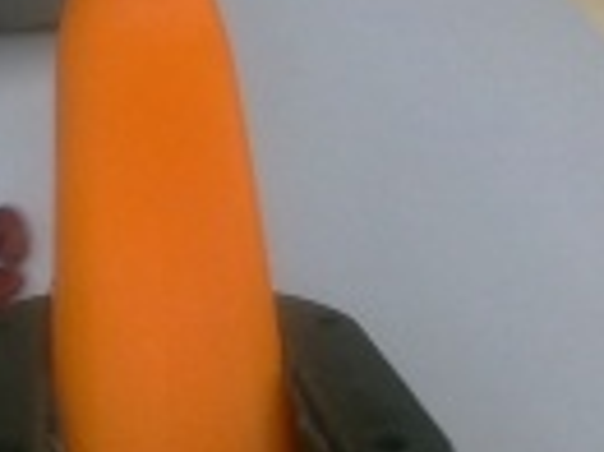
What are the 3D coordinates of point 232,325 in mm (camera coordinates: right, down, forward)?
(-6, 9, 88)

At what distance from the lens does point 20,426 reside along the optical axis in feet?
0.25

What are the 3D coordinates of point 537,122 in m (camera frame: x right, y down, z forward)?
(0.065, -0.029, 0.318)

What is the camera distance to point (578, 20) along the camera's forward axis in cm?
36.8

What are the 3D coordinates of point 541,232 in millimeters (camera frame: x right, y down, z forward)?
(60, 3, 283)

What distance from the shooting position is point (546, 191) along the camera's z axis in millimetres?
296

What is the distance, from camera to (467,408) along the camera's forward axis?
0.759 ft

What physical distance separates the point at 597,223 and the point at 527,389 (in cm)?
6.9

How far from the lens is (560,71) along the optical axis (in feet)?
1.12

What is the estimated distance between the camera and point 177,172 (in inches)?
3.61

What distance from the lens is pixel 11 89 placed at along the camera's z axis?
0.25 metres

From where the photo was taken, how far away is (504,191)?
0.29m

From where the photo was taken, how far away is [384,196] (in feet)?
0.89

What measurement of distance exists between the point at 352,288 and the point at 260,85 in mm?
72
